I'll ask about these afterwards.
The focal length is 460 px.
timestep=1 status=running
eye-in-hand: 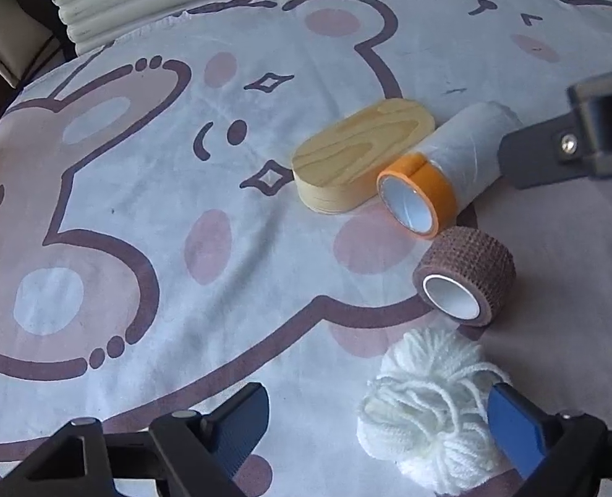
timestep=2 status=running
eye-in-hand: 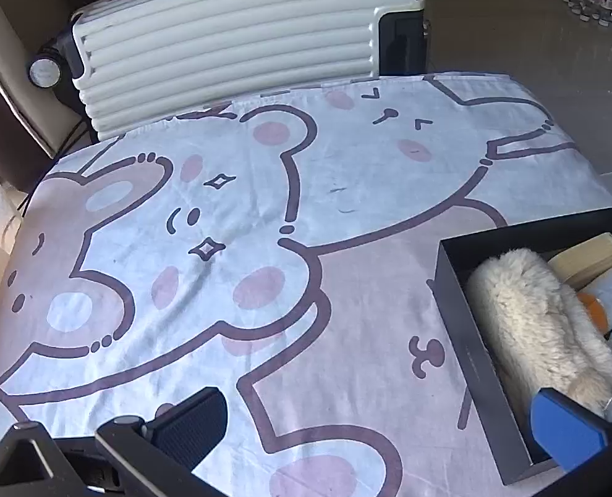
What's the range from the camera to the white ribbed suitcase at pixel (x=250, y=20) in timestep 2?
~21.1 in.
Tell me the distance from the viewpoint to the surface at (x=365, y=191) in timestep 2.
~18.7 in.
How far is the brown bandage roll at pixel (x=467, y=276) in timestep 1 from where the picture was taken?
~7.2 in.
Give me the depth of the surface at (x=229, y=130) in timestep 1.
~12.4 in.
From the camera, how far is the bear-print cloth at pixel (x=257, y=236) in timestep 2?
~18.0 in.
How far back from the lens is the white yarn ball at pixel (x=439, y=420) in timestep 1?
~6.0 in.
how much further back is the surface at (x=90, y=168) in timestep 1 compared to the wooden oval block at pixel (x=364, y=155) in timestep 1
~2.7 in.
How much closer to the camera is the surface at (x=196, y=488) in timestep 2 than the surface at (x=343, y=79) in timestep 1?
10.1 in.
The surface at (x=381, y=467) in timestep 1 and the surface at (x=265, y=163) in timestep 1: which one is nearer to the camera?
The surface at (x=381, y=467) in timestep 1.
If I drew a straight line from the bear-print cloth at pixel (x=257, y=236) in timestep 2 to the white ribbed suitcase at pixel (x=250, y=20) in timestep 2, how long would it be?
~11.4 in.
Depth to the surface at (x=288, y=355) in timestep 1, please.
~8.7 in.
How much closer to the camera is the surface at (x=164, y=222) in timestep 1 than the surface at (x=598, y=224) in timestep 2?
2.7 in.
